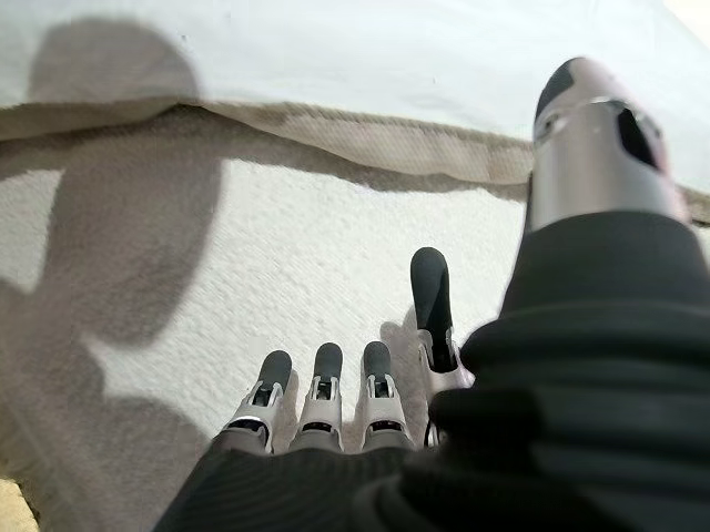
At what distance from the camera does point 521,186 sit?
0.22m

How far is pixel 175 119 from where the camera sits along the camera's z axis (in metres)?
0.22

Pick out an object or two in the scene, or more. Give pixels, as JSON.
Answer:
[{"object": "textured mattress cover", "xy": [333, 255]}]

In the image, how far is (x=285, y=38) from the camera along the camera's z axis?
0.614 ft
